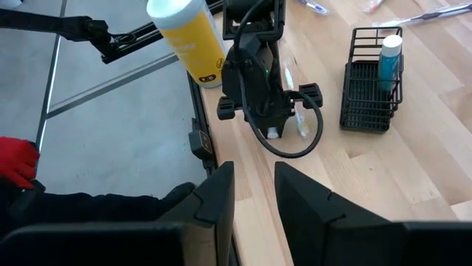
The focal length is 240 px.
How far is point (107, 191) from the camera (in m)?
1.583
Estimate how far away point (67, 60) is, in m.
2.438
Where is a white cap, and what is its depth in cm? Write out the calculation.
Pixel: (392, 41)
Edge pixels: (391, 35), (391, 56)
Size in the image = 56 - 35 = 21 px
Physical size: about 2.9 cm
Depth = focal length * physical size / size in the image = 240 * 2.9 / 21 = 33.1 cm
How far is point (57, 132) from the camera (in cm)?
198.9
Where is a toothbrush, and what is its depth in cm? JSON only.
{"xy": [450, 11], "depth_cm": 48.5}
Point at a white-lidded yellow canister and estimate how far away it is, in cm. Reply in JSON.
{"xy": [181, 17], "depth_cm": 41.7}
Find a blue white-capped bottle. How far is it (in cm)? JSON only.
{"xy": [389, 61], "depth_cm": 34.9}
